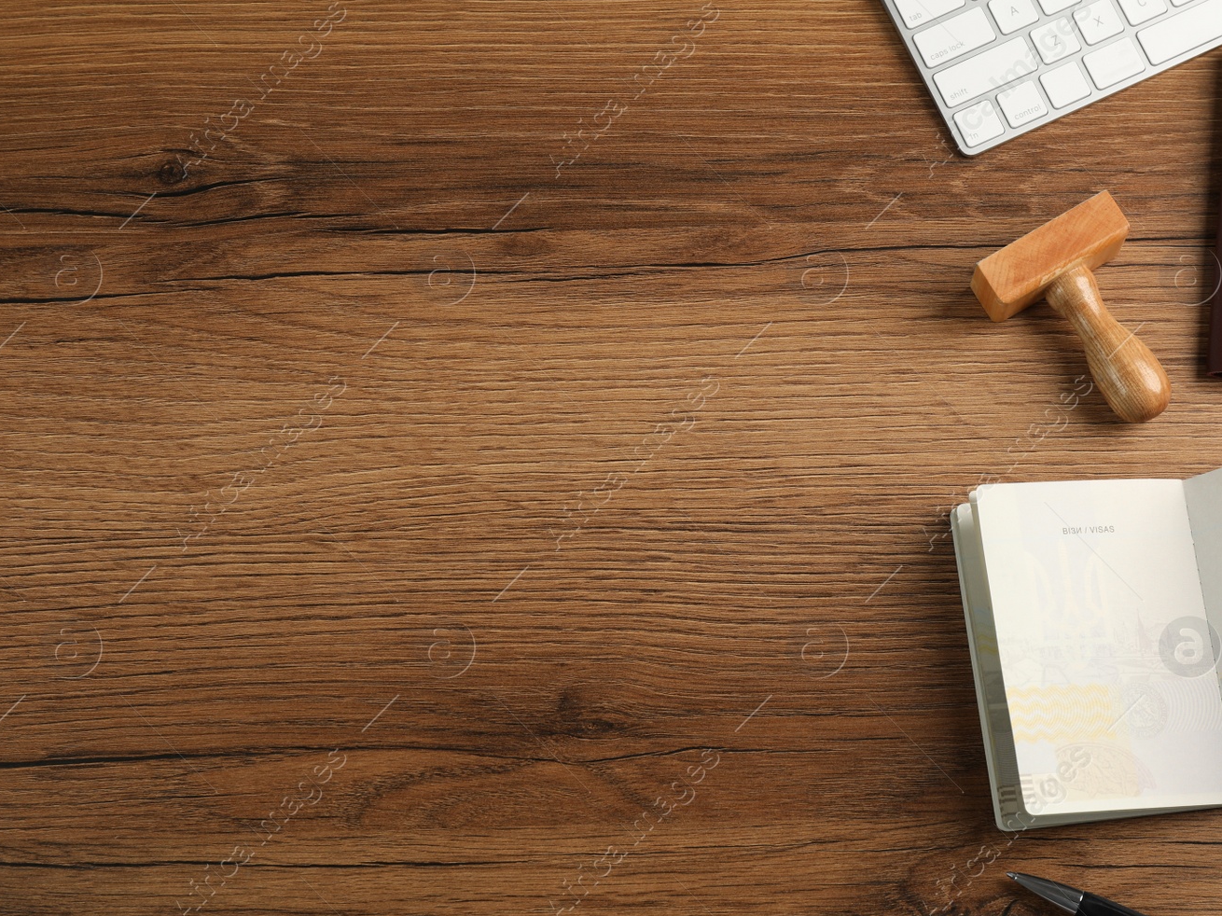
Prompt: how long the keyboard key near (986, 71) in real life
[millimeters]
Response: My estimate is 41 millimeters.

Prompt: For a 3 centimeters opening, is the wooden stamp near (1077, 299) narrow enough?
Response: nope

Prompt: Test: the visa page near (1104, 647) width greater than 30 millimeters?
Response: yep

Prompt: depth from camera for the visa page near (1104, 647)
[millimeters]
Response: Around 416 millimeters.

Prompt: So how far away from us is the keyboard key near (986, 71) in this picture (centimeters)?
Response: Depth: 46.8 centimeters.

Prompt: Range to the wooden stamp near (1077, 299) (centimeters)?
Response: The wooden stamp near (1077, 299) sits about 43.8 centimeters away.

